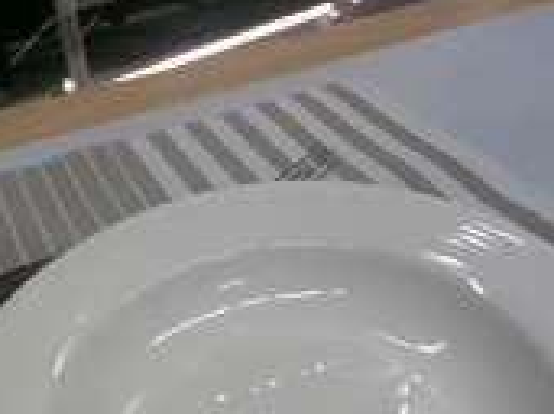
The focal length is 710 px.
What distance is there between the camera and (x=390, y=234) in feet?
0.874

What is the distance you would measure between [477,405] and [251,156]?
186 mm

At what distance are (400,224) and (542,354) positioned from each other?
7.1cm

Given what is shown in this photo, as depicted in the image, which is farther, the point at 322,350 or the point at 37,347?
the point at 322,350

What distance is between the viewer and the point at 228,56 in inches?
20.85

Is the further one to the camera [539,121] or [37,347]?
[539,121]

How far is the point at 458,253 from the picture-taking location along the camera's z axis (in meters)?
0.256

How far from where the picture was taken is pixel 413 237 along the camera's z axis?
263mm

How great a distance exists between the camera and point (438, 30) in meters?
0.542

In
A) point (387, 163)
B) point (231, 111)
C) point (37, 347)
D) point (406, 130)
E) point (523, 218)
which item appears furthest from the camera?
point (231, 111)

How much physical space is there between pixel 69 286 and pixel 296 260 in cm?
8.4

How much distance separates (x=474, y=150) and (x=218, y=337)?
0.186m

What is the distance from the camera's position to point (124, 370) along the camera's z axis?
23.3cm

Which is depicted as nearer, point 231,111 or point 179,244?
point 179,244

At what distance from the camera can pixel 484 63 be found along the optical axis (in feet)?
1.494

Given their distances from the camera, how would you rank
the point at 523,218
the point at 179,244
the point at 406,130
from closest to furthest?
1. the point at 179,244
2. the point at 523,218
3. the point at 406,130

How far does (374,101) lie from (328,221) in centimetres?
16.3

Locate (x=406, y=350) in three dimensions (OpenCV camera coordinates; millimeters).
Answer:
(44, 50, 246)

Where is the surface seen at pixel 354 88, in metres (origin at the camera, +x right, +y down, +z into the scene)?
(0.045, -0.070, 0.432)

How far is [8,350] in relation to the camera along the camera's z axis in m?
0.217

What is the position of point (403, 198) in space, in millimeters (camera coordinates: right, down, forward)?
(48, -3, 276)

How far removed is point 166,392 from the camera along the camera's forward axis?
0.760 ft

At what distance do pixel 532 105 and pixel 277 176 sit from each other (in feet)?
0.514
